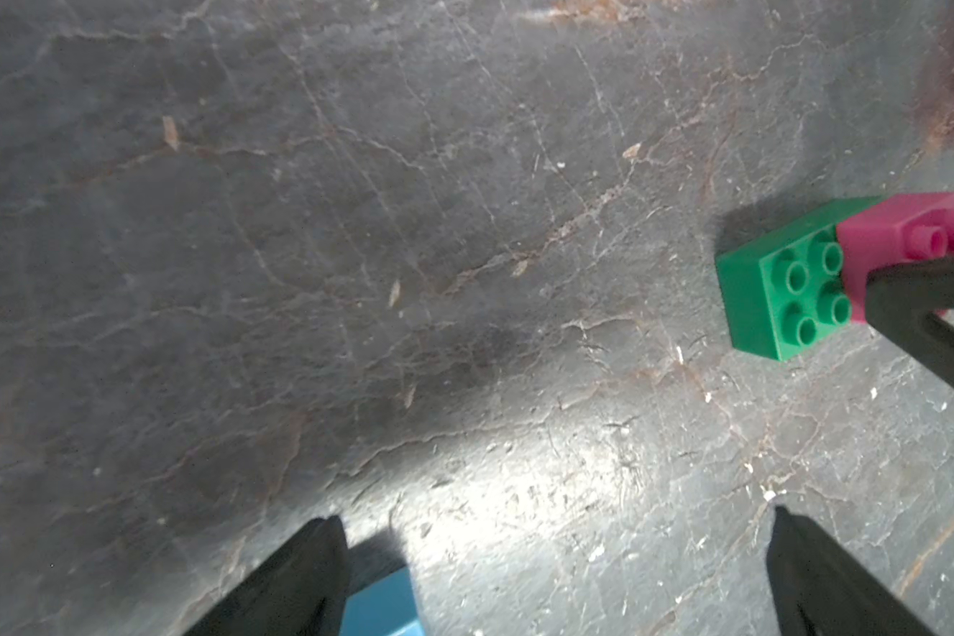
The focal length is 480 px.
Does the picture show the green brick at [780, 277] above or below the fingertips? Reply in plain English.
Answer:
In the picture, the green brick at [780, 277] is above the fingertips.
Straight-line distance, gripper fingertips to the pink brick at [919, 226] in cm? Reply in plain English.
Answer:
13.9 cm.
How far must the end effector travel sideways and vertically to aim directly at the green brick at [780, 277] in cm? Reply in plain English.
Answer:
The offset is 6.9 cm right and 2.4 cm up.
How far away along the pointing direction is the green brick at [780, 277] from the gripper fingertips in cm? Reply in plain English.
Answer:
That'd be 6.7 cm.
